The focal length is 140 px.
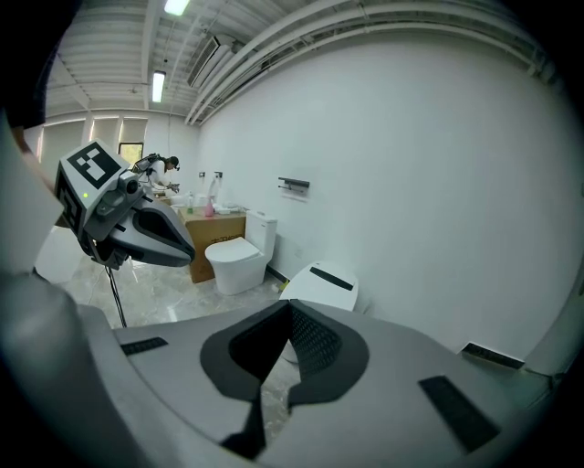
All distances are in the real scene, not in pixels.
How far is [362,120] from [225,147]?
2224 mm

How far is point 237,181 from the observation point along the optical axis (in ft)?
6.186

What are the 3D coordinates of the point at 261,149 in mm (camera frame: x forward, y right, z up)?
(1480, -350, 980)

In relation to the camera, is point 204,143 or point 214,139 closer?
point 214,139

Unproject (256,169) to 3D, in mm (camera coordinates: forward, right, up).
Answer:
(1566, -413, 755)

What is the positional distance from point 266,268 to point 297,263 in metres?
0.500

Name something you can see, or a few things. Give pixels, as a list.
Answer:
- strip-lit industrial ceiling (109, 54)

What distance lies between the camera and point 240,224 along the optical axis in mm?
1403

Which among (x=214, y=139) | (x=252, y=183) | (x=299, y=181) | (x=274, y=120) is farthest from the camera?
(x=214, y=139)

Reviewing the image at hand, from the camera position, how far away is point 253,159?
160.1 cm

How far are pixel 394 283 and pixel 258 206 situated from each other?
1.539 m

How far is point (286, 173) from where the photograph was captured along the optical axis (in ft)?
4.221

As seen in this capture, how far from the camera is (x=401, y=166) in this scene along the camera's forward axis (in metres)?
0.680

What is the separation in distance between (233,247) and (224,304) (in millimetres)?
523

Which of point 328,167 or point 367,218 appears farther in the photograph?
point 328,167

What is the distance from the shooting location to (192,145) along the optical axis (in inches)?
125.33

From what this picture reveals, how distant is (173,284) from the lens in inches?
42.02

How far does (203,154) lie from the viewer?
2904 mm
